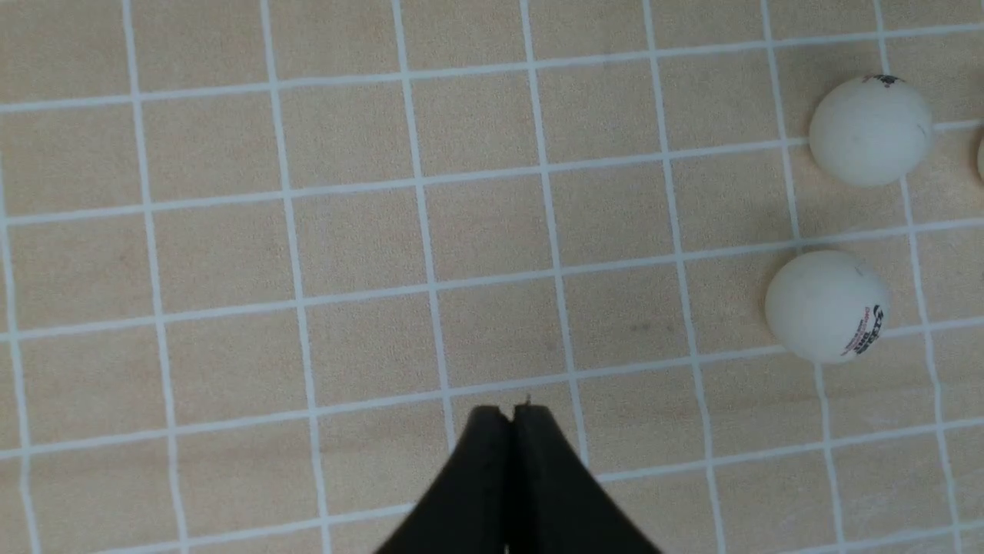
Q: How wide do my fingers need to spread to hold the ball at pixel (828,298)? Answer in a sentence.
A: The real width of the ball at pixel (828,298) is roughly 38 mm.
